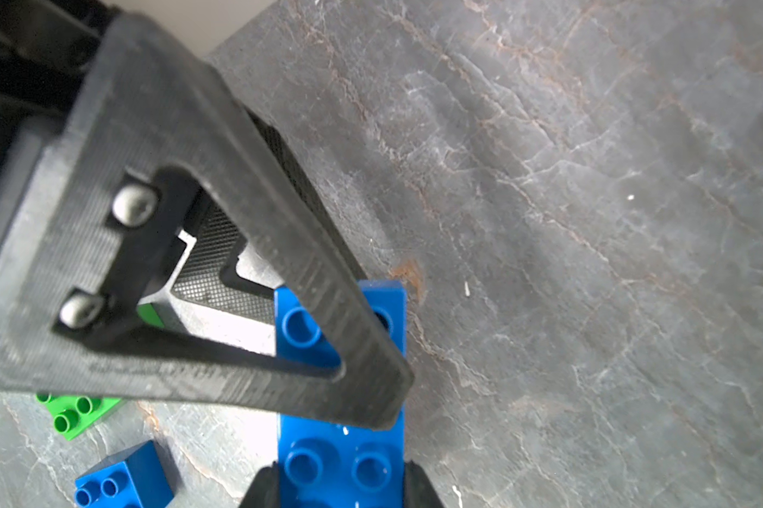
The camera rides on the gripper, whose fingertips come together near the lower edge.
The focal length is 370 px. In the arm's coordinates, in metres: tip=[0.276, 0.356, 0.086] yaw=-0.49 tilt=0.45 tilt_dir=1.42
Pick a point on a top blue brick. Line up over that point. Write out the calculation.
Top blue brick: pixel (339, 493)
Going straight down, the gripper lands at: (343, 485)
Error right in the picture ~ 0.000 m
Error up in the picture ~ 0.001 m
Picture right, in the arm's axes = (cos(yaw), sin(yaw)) = (cos(-0.49), sin(-0.49)) = (0.882, -0.471)
Picture up, in the arm's axes = (-sin(yaw), cos(yaw)) = (0.471, 0.882)
Move = error right * picture right + error up * picture up = 0.000 * (0.882, -0.471) + 0.001 * (0.471, 0.882) = (0.000, 0.001) m
Goal = tip + move = (0.276, 0.356) + (0.000, 0.001) = (0.276, 0.357) m
Distance to move = sqrt(0.000**2 + 0.001**2) = 0.001 m
Already lined up (within 0.02 m)? 0.001 < 0.02, so yes
